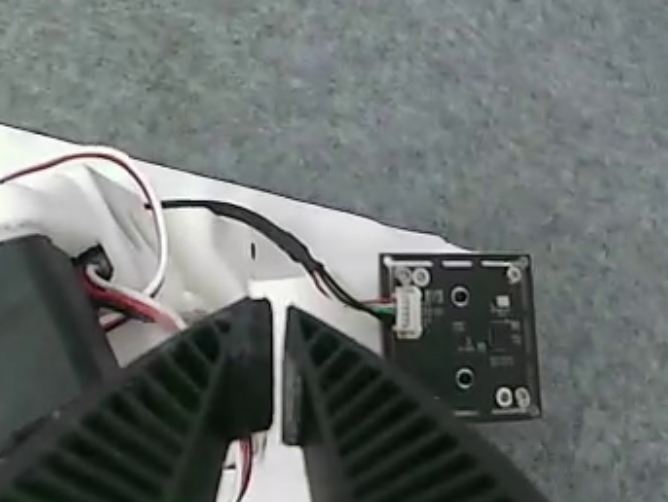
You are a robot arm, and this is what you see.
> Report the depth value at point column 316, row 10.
Maybe 16 inches.
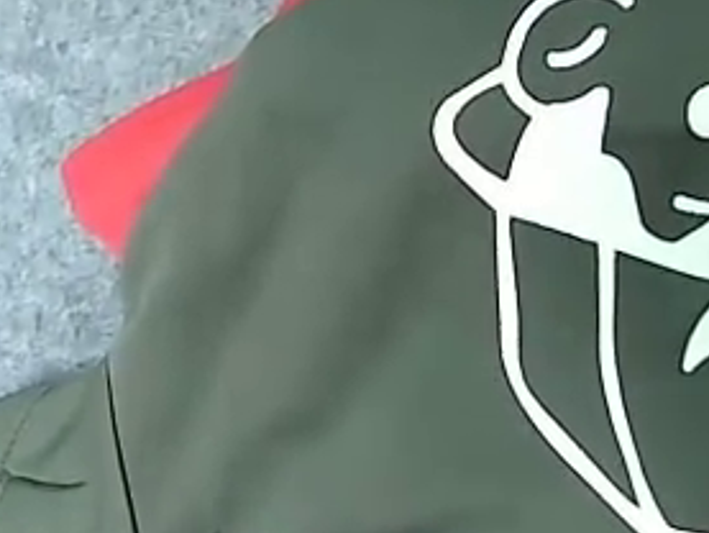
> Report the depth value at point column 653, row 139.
Maybe 9 inches.
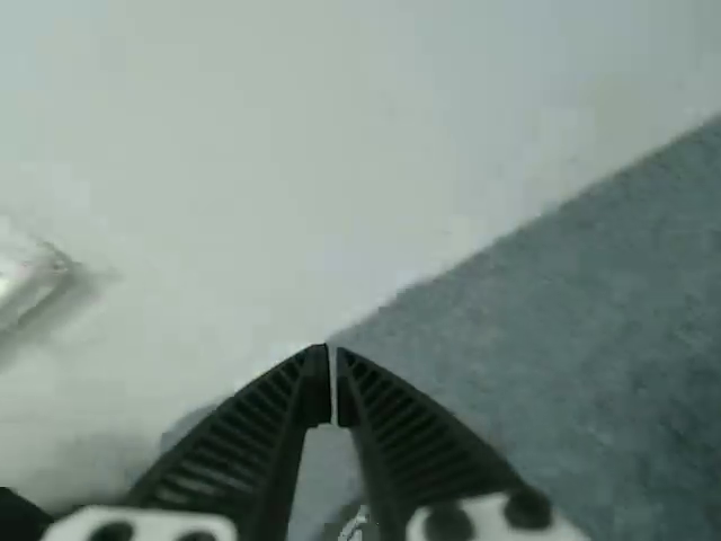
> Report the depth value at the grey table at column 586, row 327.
Maybe 16 inches.
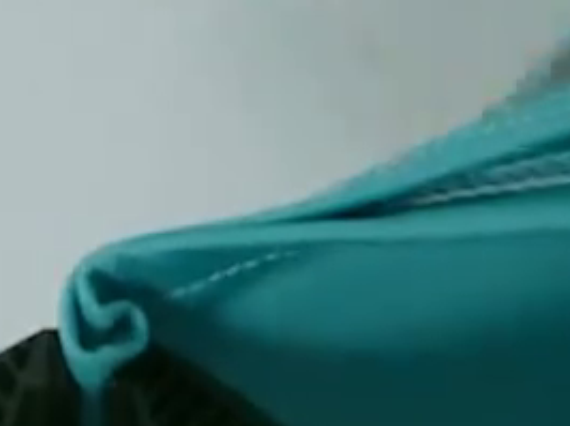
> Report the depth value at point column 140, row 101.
Maybe 12 inches.
